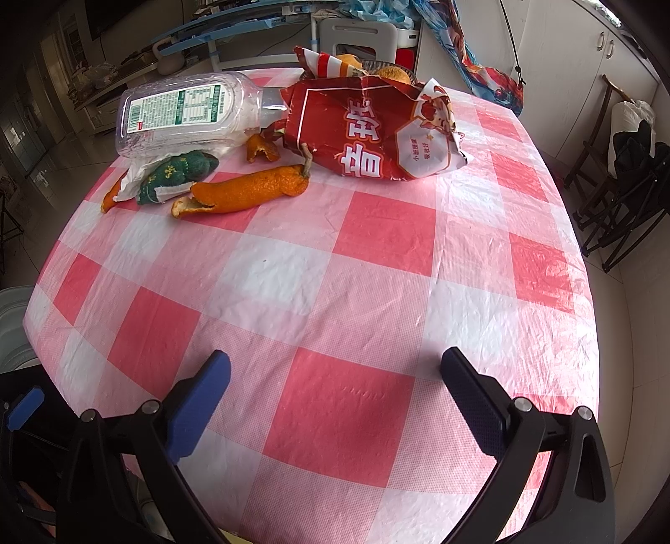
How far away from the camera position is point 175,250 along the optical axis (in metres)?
0.146

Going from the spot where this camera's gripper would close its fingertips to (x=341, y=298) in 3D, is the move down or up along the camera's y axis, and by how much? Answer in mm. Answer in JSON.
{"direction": "up", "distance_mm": 28}

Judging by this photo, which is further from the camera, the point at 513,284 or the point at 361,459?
the point at 513,284

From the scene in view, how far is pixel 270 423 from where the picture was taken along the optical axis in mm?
101

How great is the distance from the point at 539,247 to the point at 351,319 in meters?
0.150

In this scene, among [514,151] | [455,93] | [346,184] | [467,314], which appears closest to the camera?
[467,314]

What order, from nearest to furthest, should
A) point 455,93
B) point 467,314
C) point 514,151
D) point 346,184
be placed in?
1. point 467,314
2. point 346,184
3. point 514,151
4. point 455,93

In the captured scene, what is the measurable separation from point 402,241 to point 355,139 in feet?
0.260

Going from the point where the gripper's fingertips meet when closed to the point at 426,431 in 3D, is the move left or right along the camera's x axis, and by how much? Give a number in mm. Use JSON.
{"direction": "right", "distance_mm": 40}

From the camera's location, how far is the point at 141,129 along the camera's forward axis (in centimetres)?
11.9

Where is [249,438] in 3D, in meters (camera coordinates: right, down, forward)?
(-0.038, 0.071, 0.097)

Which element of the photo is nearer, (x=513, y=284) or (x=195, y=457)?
(x=195, y=457)

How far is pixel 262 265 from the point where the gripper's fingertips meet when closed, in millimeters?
62

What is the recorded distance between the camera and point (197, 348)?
117mm

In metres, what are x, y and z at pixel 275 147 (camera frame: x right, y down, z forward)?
(-0.047, -0.106, 0.182)

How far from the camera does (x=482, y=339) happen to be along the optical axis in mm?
117

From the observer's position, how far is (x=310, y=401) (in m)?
0.106

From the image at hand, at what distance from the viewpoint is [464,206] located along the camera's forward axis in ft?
0.531

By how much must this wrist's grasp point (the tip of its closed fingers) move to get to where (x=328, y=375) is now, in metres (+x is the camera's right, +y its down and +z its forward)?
(-0.004, 0.007, -0.017)

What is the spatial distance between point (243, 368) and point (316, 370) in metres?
0.035

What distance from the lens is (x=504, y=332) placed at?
11.7 cm

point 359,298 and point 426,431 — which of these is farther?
point 359,298

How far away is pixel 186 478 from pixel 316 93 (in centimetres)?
25.0

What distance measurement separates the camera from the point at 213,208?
0.146m

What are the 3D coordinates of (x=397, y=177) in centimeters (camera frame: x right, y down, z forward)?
(4.2, -7.0, 15.9)

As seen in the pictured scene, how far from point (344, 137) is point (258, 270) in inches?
4.17

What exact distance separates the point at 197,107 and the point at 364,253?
15.1 cm
